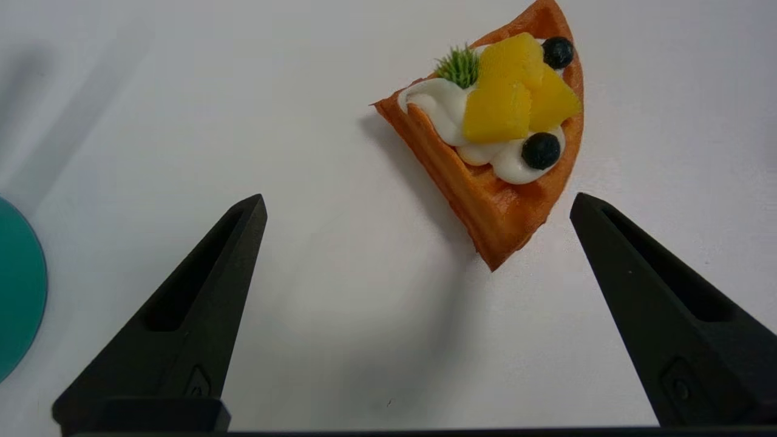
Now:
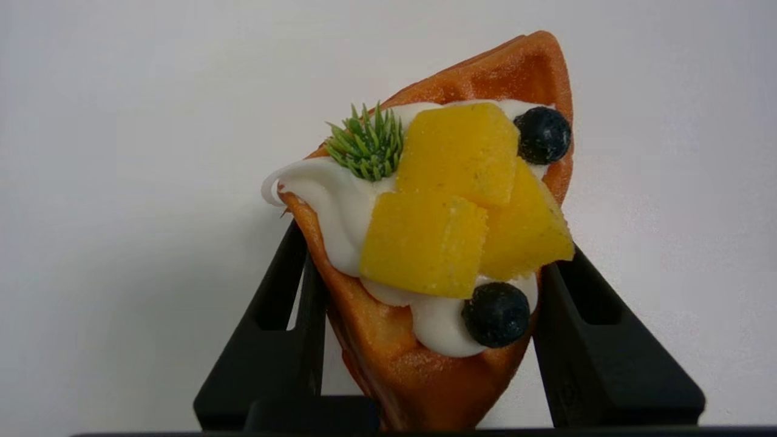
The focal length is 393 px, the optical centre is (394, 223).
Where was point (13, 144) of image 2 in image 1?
[158, 57]
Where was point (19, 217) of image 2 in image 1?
[165, 111]
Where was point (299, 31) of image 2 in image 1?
out of view
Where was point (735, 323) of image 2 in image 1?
[725, 201]
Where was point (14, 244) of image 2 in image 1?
[162, 131]
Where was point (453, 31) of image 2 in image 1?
out of view
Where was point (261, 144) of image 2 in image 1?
[349, 57]
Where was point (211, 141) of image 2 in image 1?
[309, 55]
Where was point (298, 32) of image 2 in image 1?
out of view
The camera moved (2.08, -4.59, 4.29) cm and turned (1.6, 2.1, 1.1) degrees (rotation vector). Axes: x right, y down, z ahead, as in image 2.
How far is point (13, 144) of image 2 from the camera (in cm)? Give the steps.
Same point in image 1: (158, 57)
Lens distortion: small
Without the rotation = (158, 57) rotated by (-1.6, -2.1, -1.1) degrees = (138, 71)
Shift in x = 138 - 13 = 125 px
Pixels from centre = 138 - 394 = -256 px
Depth = (focal length · move right - pixels from centre · move ahead) / shift = (393 · 2.08 - (-256) · 4.29) / 125 = (817.44 - (-1098.24)) / 125 = 1915.68 / 125 = 15.3 cm
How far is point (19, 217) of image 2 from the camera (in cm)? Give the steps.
Same point in image 1: (165, 111)
Lens distortion: small
Without the rotation = (165, 111) rotated by (-1.6, -2.1, -1.1) degrees = (145, 125)
Shift in x = 145 - 19 = 126 px
Pixels from centre = 145 - 394 = -249 px
Depth = (focal length · move right - pixels from centre · move ahead) / shift = (393 · 2.08 - (-249) · 4.29) / 126 = (817.44 - (-1068.21)) / 126 = 1885.65 / 126 = 15.0 cm
